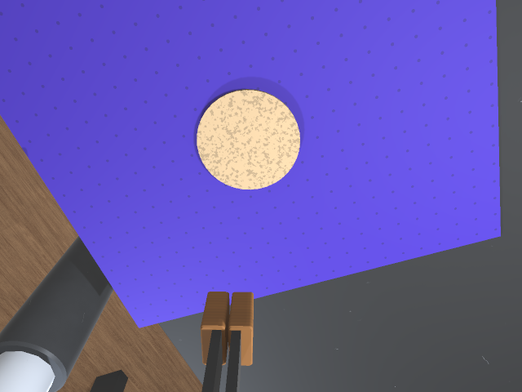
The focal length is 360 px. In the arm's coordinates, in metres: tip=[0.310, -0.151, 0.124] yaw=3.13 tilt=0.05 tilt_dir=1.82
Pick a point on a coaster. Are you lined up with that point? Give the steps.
Coaster: at (248, 139)
Where the gripper would land: (243, 157)
Gap right in the image ≈ 0.004 m
Gap up in the image ≈ 0.016 m
Image right, in the arm's axes = (cos(yaw), sin(yaw)) = (cos(3.13), sin(3.13)) = (-1.000, 0.012)
Image up, in the arm's axes = (-sin(yaw), cos(yaw)) = (-0.012, -1.000)
Move = gap right · image right + gap up · image up = 0.004 · (-1.000, 0.012) + 0.016 · (-0.012, -1.000) = (-0.004, -0.016) m
New position = tip + move = (0.310, -0.151) + (-0.004, -0.016) = (0.306, -0.167) m
Distance to move = √((-0.004)² + (-0.016)²) = 0.016 m
Lined up (within 0.02 m)? 0.016 < 0.02, so yes
